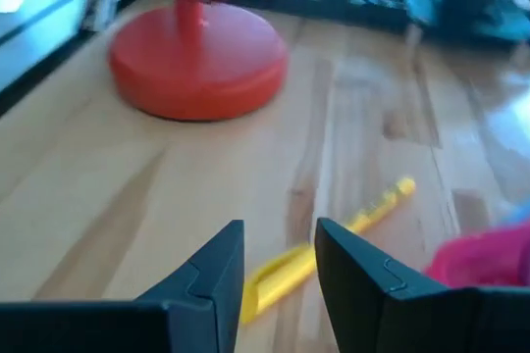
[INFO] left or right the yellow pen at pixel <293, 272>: right
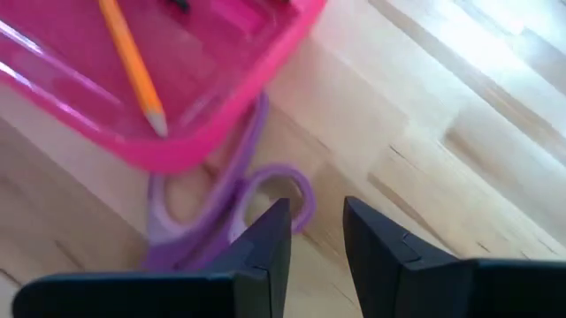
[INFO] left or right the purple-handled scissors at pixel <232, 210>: left
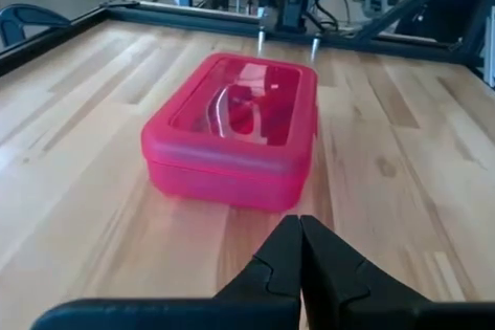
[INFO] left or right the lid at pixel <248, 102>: left
